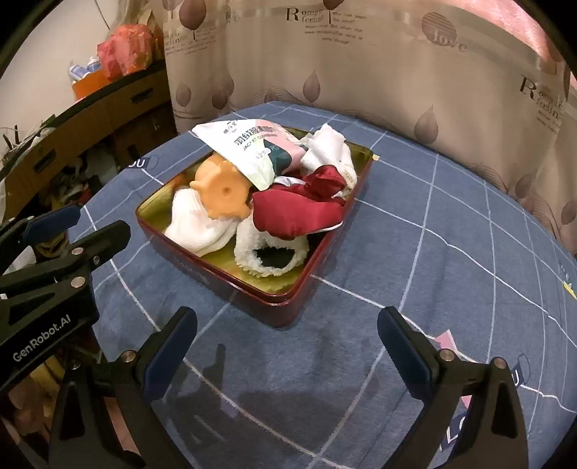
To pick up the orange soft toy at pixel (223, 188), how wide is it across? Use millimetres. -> I'd estimate 40 mm.
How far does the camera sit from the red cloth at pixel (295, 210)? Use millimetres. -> Depth: 152 mm.
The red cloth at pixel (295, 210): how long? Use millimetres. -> It measures roughly 63 mm.
